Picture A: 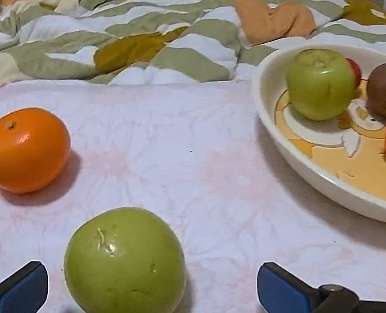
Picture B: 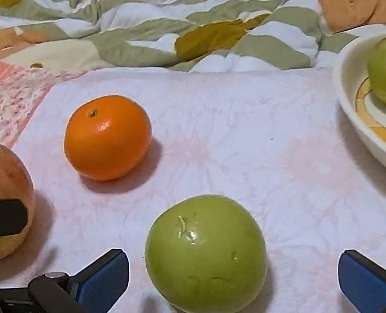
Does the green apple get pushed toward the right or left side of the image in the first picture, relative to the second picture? Left.
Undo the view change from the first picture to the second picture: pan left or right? Right.
